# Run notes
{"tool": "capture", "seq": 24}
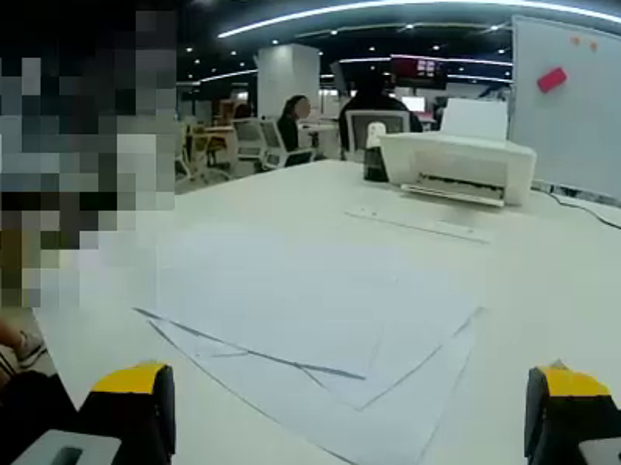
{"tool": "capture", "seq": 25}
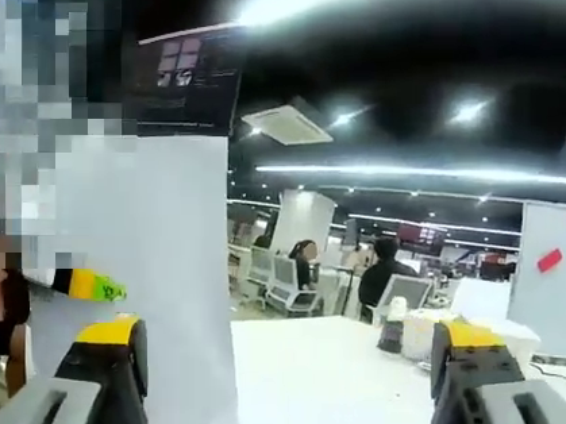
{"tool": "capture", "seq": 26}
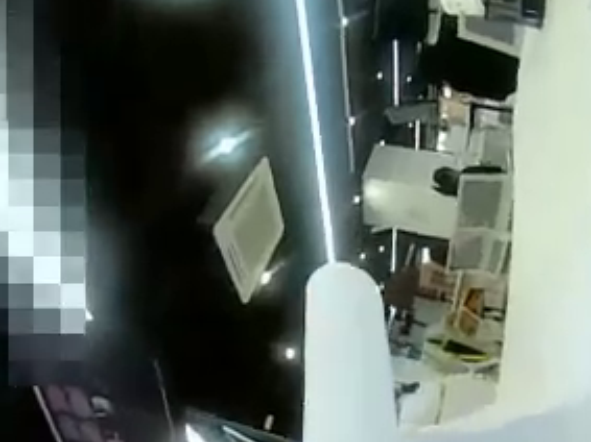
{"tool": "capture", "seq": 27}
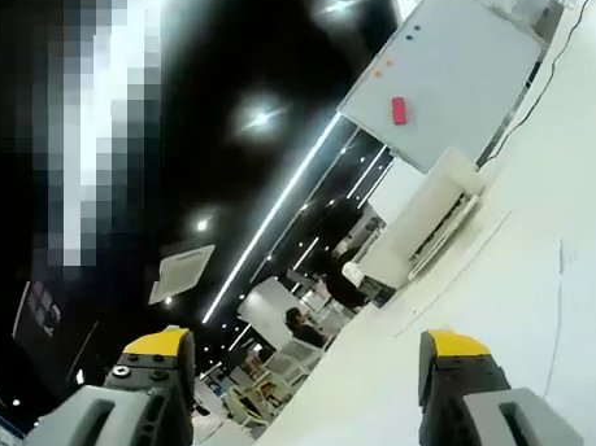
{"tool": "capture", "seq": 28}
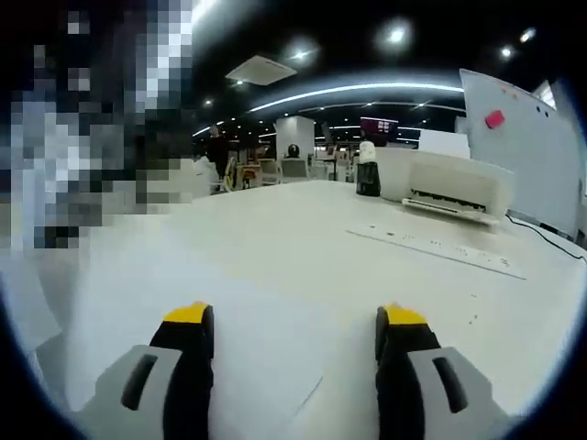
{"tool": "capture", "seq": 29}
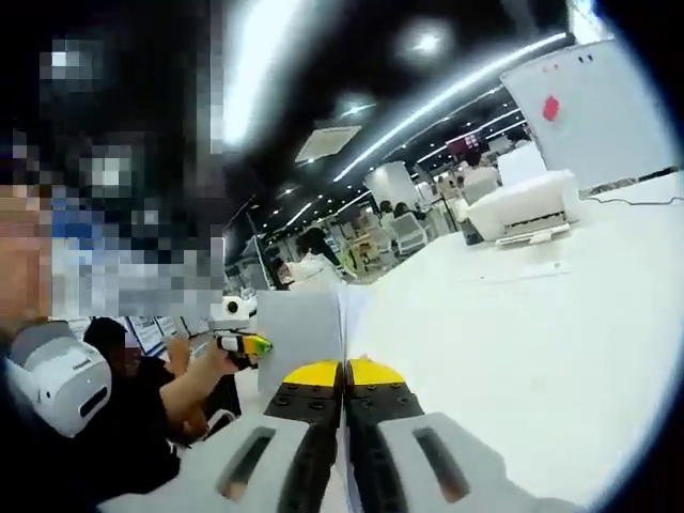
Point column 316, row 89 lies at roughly 206.4 cm from the camera.
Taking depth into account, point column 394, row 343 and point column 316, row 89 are 274.1 cm apart.
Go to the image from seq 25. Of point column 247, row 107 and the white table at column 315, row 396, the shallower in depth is the white table at column 315, row 396.
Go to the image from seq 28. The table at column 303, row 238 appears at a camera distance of 24.9 cm.
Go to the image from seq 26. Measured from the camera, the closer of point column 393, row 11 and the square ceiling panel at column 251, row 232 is point column 393, row 11.
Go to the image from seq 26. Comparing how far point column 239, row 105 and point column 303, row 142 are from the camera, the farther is point column 303, row 142.
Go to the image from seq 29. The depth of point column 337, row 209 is 527.0 cm.
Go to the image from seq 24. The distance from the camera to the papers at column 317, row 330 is 31.4 cm.
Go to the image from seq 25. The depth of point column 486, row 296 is 80.9 cm.
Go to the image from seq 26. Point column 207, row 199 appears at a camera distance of 342.2 cm.
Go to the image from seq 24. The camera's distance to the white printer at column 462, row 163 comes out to 76.6 cm.
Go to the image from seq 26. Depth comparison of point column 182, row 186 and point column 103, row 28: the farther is point column 182, row 186.
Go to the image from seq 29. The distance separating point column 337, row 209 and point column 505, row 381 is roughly 526.6 cm.
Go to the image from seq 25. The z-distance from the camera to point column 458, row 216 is 491.6 cm.
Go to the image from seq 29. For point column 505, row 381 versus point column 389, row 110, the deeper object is point column 389, row 110.
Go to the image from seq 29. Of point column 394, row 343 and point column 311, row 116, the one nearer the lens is point column 394, row 343.
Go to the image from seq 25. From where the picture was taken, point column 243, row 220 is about 522.9 cm away.
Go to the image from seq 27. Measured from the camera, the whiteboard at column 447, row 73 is 85.8 cm away.
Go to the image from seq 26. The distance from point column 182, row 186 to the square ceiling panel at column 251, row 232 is 70.1 cm.
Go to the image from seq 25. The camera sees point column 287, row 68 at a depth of 274.3 cm.
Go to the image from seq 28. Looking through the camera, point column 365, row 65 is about 223.3 cm away.
